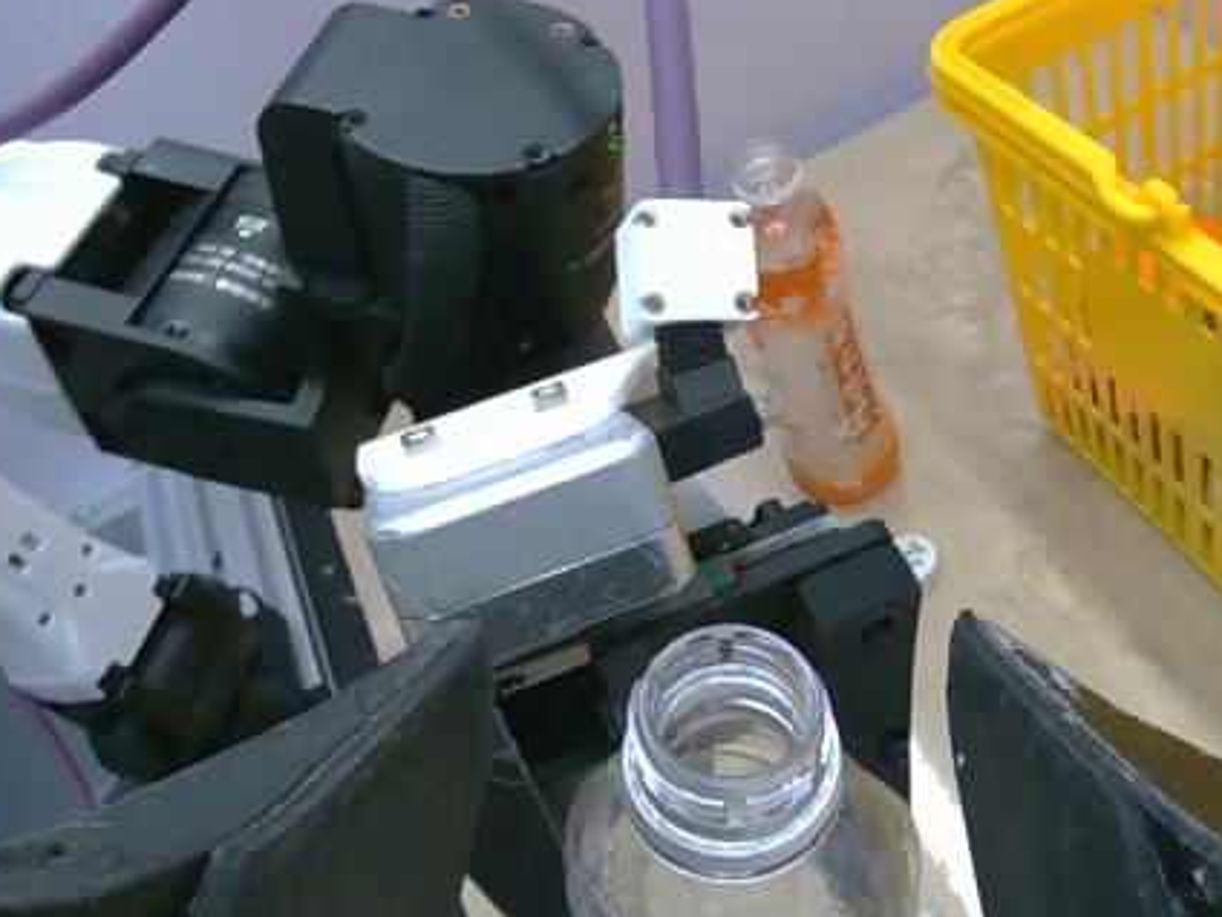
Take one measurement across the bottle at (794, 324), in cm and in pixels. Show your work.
Real size ≈ 4.8 cm
Edges: (752, 337), (849, 309)
Size in pixels = sqrt((849 - 752)^2 + (337 - 309)^2) = 101 px
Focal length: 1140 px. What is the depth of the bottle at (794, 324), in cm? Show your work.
Distance from the camera = focal length * real size / size in pixels = 1140 * 4.8 / 101 = 54.2 cm
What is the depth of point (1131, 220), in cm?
38.5
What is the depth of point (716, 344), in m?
0.169
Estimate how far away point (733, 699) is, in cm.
15.8
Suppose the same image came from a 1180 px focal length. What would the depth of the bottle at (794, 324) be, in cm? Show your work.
Distance from the camera = focal length * real size / size in pixels = 1180 * 4.8 / 101 = 56.1 cm
